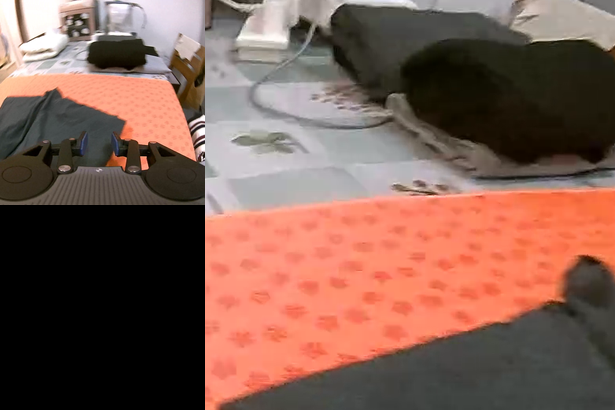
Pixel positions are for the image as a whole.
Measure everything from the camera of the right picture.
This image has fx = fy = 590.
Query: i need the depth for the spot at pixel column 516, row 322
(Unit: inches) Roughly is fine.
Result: 11 inches
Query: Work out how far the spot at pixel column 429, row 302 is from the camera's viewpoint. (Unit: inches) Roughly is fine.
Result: 13 inches
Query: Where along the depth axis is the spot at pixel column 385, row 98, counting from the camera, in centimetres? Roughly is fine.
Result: 59 centimetres
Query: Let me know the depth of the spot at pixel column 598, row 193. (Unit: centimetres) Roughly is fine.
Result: 53 centimetres
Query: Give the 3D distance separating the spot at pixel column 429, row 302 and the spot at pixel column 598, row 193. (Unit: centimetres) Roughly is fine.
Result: 27 centimetres
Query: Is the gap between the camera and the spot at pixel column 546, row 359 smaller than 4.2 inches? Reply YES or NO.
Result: NO
